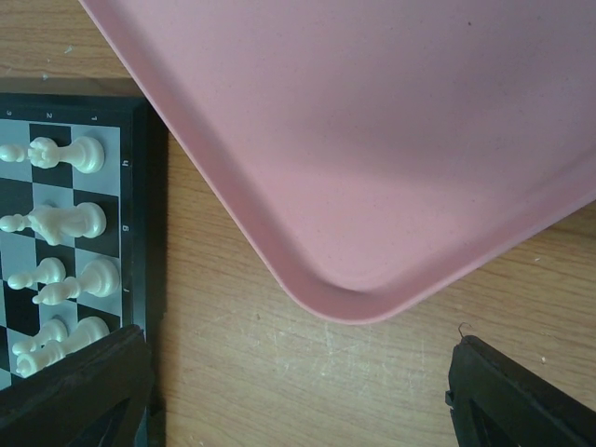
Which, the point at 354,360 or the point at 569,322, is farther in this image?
the point at 354,360

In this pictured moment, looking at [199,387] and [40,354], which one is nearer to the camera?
[40,354]

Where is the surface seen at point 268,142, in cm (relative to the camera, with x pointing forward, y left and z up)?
(15.9, 1.3, 3.5)

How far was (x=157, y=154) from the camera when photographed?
6.95 inches

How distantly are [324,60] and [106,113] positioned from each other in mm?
105

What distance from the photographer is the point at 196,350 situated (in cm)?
19.4

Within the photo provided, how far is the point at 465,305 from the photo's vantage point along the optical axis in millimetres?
141

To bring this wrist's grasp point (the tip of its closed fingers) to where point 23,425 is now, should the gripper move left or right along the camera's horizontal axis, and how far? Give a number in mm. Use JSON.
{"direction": "left", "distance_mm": 41}

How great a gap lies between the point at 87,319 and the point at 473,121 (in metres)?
0.206

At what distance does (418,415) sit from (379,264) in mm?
68

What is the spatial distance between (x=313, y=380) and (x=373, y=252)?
0.229 feet

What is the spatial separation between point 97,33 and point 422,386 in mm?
230

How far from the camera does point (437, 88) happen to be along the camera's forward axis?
0.131 meters

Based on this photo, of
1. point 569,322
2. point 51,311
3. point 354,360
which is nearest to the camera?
point 569,322

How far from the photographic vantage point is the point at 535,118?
4.79 inches

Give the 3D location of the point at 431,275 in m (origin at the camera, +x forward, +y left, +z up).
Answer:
(0.139, -0.051, -0.020)

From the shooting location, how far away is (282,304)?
171mm

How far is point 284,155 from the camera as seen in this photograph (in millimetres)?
157

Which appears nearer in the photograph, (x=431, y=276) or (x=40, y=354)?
(x=431, y=276)

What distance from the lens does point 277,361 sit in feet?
0.580

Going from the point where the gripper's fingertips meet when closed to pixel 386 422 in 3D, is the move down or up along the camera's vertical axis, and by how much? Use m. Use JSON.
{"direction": "down", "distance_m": 0.055}

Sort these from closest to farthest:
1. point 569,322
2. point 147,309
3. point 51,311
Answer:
point 569,322 → point 147,309 → point 51,311

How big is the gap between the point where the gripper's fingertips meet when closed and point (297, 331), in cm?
7.7

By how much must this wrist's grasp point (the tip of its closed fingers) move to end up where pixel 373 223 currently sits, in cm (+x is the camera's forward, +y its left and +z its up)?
(5.2, -2.9, 3.3)

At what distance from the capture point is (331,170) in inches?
5.92

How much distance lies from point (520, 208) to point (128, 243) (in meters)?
0.170

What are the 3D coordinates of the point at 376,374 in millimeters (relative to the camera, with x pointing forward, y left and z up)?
(159, -34, -67)
